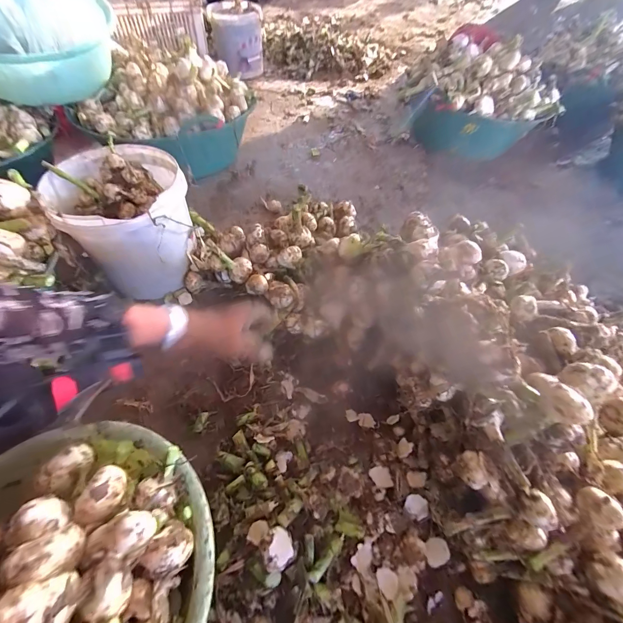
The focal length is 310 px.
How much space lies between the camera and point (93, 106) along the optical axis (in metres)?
0.842

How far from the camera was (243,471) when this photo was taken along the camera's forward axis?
492 millimetres

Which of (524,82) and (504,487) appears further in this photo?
(524,82)

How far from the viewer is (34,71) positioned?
690 mm

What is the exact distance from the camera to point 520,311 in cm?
58.4

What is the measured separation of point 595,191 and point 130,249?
4.765ft

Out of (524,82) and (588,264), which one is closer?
(588,264)

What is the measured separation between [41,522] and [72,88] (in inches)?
36.29

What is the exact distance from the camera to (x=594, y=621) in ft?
1.165

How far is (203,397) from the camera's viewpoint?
58.3 cm

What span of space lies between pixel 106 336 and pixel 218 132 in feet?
2.600

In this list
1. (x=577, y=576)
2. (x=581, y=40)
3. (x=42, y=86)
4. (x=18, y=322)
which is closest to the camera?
(x=18, y=322)

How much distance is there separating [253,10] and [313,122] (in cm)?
62.0

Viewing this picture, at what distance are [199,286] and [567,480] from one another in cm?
73.1

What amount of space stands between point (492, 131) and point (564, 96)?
465mm

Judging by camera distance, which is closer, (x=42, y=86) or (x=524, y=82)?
(x=42, y=86)

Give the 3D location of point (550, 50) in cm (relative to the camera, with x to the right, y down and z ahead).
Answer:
(97.1, -105.7, 126.3)

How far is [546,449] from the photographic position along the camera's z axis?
0.412 meters

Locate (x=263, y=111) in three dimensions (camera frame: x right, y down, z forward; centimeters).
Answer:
(-20.2, -83.4, 129.9)

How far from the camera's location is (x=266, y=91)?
4.692 feet

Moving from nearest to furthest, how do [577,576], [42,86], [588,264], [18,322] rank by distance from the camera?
[18,322], [577,576], [42,86], [588,264]

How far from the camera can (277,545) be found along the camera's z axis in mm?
410

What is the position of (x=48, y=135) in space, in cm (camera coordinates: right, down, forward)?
(-67.5, -45.1, 79.9)
